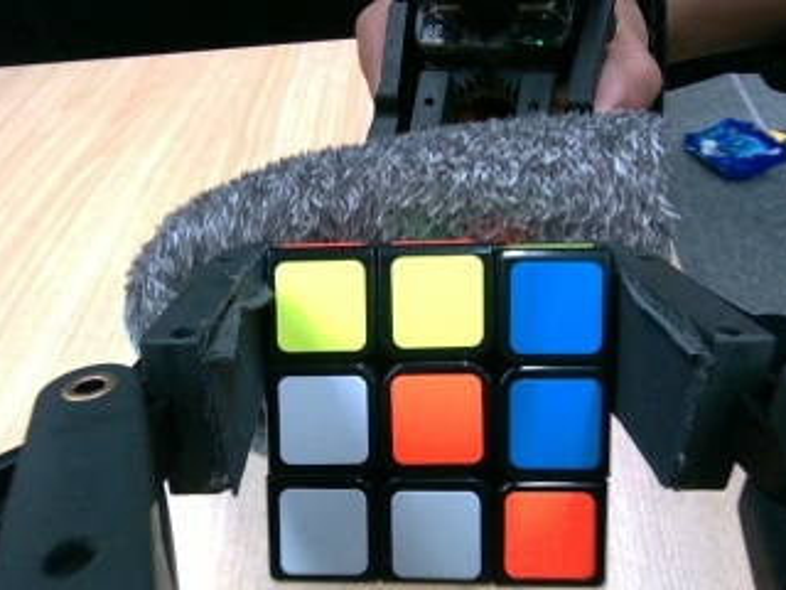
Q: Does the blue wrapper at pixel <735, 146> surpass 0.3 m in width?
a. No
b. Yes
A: a
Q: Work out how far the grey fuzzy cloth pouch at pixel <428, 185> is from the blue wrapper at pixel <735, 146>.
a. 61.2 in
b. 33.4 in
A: a
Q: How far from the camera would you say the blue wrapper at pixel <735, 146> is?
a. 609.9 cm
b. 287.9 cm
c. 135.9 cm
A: c
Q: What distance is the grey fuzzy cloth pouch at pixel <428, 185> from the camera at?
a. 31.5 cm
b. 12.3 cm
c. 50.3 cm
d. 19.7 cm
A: b
